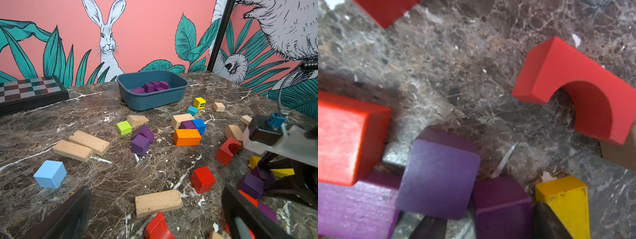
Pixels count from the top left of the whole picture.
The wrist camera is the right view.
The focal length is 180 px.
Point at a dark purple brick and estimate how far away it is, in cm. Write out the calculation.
Pixel: (502, 224)
Edge pixels: (474, 224), (533, 216)
Size in the image = √((533 − 474)² + (224 − 216)²) = 60 px
Actual size ≈ 3.0 cm
Distance = focal length × actual size ÷ size in the image = 180 × 3.0 ÷ 60 = 9.0 cm
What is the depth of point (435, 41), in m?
0.10
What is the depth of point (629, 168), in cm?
11.0
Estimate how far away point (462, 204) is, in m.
0.08
